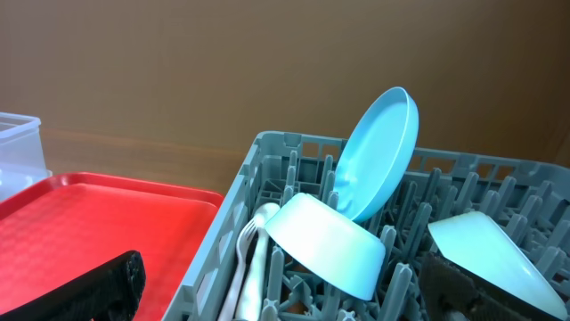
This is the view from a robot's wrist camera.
Query: Given the gripper's current pointing direction, how far ahead of the fingertips is the blue plate seen at (378, 150)?
Result: Approx. 29.2 cm.
Query: Does the red tray seen at (85, 217) lie closer than 30 cm to the tips of the claw?
Result: no
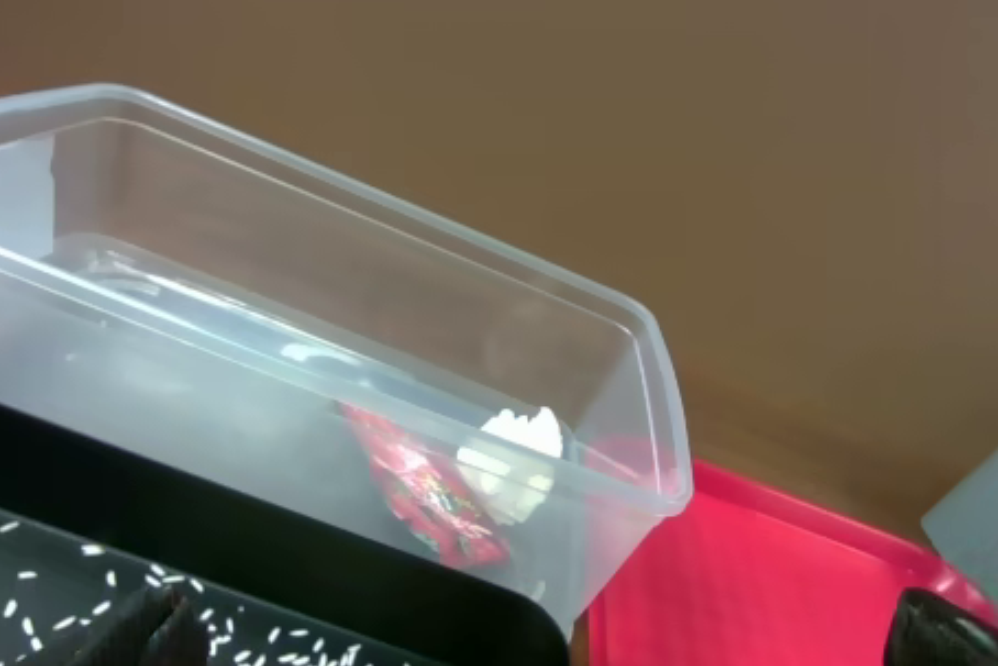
Query: Given the gripper's current pointing direction, how far ahead of the fingertips is the red tray seen at (744, 609)?
Result: Approx. 22.2 cm.
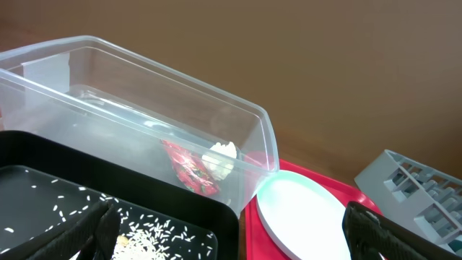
Query: Given the gripper's current pointing direction, how far ahead of the fingertips is the plate seen at (300, 210)?
Result: Approx. 21.5 cm.
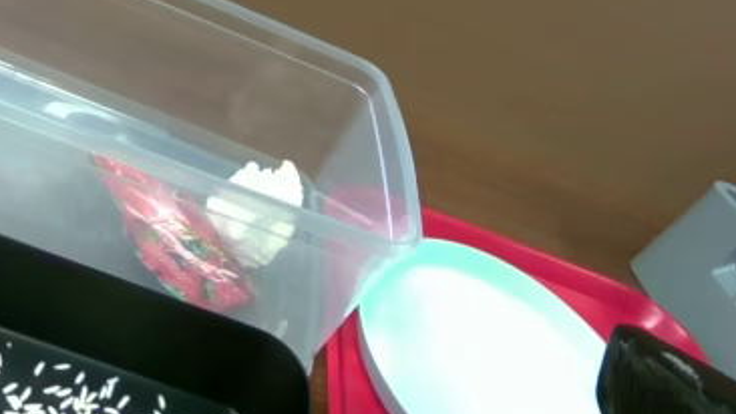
Query: Given the gripper's current pointing direction, how far ahead of the fingertips is the plate seen at (481, 350)?
Result: Approx. 21.5 cm.
